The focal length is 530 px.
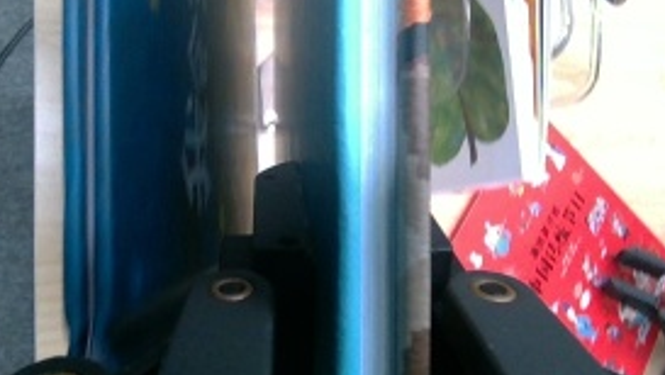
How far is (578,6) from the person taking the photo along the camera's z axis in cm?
34.3

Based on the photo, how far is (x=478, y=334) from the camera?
6.8cm

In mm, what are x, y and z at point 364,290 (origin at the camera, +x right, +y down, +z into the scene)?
(4, 12, 64)

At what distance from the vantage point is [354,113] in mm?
65

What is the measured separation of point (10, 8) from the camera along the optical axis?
0.87 meters

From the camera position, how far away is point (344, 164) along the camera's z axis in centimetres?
6.5

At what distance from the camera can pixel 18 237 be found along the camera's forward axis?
834mm

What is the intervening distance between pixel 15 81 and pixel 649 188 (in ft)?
3.06

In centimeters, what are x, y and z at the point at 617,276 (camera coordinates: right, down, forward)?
(26.4, 8.3, 52.0)

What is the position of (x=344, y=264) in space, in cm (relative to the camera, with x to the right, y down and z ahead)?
(0.1, 0.9, 6.5)

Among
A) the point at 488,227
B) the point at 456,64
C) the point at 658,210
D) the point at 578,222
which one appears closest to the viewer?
the point at 456,64

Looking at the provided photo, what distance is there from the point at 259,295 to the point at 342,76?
1.26 inches

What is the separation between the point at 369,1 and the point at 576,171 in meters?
0.50

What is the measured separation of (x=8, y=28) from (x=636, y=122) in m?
0.94

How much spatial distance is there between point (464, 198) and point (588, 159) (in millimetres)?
162

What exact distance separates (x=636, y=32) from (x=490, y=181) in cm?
38.4

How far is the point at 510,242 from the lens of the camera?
0.46 metres

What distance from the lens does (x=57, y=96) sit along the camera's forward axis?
31.2 cm

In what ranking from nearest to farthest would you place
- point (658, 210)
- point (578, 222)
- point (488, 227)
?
point (488, 227), point (578, 222), point (658, 210)

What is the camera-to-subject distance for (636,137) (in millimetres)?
576

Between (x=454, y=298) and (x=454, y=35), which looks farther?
(x=454, y=35)

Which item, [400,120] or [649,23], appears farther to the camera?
[649,23]

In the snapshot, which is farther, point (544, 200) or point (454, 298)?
point (544, 200)
